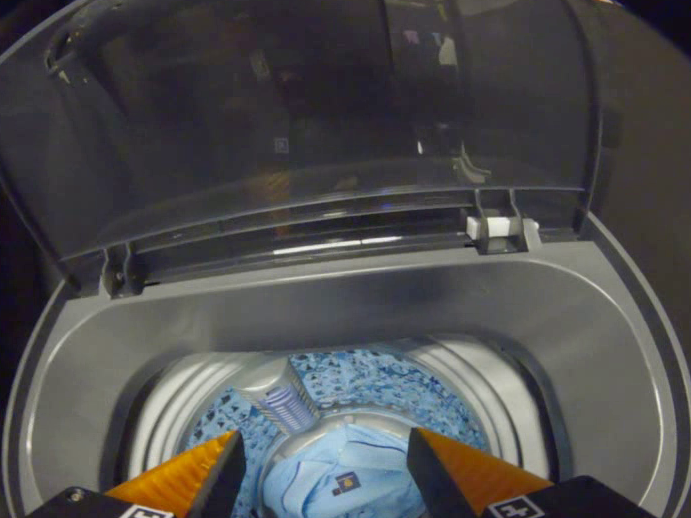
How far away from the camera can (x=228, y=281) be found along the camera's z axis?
0.189 meters

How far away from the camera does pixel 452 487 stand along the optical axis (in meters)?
0.082

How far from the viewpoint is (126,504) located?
0.172 feet

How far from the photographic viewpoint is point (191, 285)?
19.1 cm

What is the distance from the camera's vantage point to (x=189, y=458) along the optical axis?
98 mm

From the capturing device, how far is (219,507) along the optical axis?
7.9 cm

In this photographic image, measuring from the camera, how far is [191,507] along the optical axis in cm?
6.5

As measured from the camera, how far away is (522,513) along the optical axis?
0.052m
